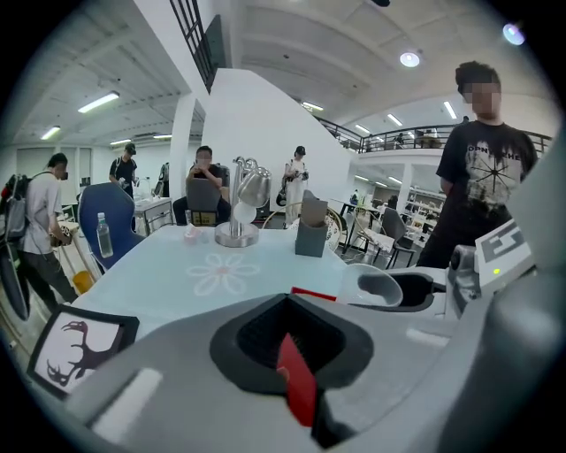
how far away is point (285,291) from the camera in this shot
Maybe 0.24 m.
From the camera, how far is point (254,147)?
2.59 m or so.
How far does the camera sit from point (300,253)?
Its depth is about 0.38 m.
How much distance separates the camera from point (331,152)?
The depth is 3.08 m.
Looking at this photo, is point (234,113) or point (193,219) farther from where the picture was taken?
Point (234,113) lies farther out.
Tell me the distance from the viewpoint to point (306,113).
Around 2.61 m.
In three-dimensional space, how far apart are point (300,253) and point (193,219)?
The distance is about 1.73 m.
